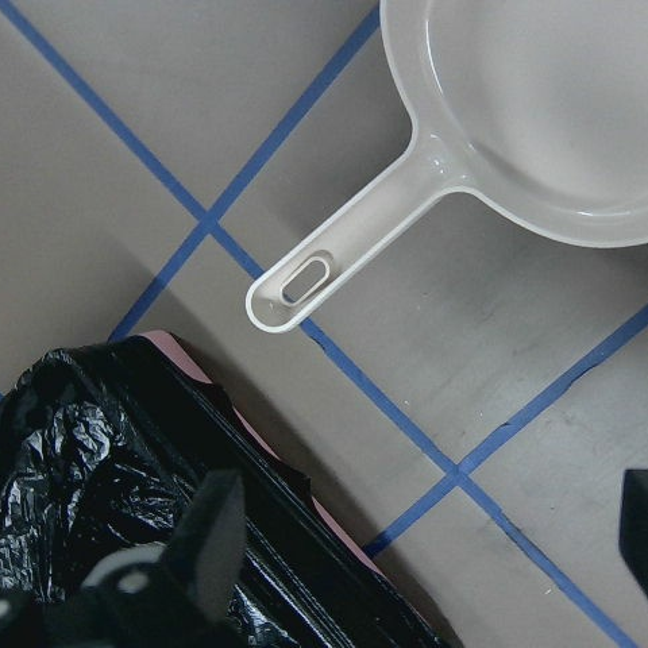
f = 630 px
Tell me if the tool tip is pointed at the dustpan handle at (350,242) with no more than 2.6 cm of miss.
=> No
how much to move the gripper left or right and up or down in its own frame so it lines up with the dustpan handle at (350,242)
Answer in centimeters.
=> Shift 3.4 cm to the left and 4.5 cm up.
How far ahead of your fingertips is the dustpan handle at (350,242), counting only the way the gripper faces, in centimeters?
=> It's 17.2 cm.
